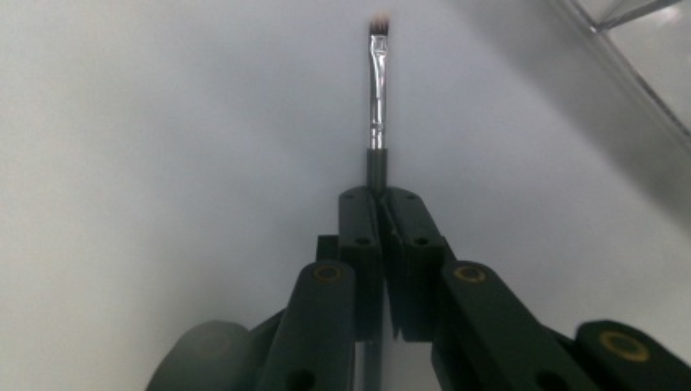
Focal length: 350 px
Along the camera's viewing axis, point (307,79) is 4 inches out.
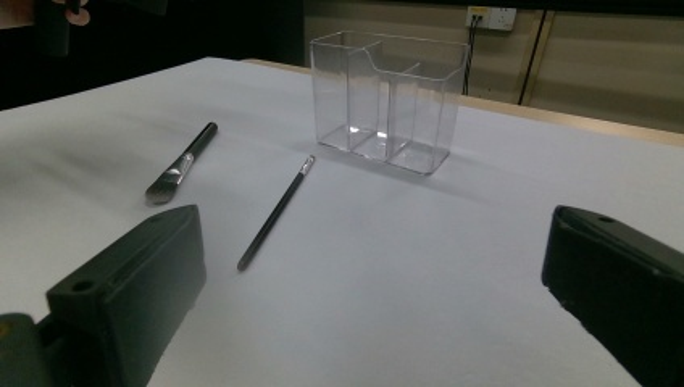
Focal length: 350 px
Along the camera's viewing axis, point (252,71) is 23 inches out.
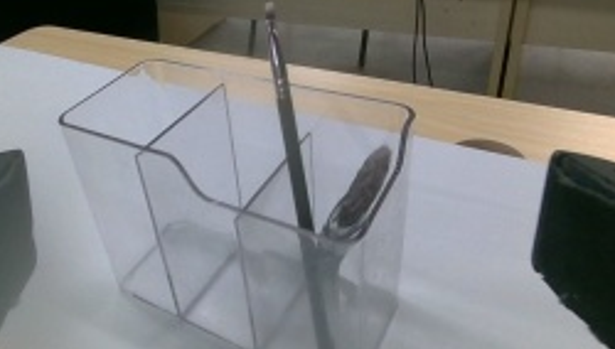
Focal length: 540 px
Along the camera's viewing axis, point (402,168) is 8 inches out.
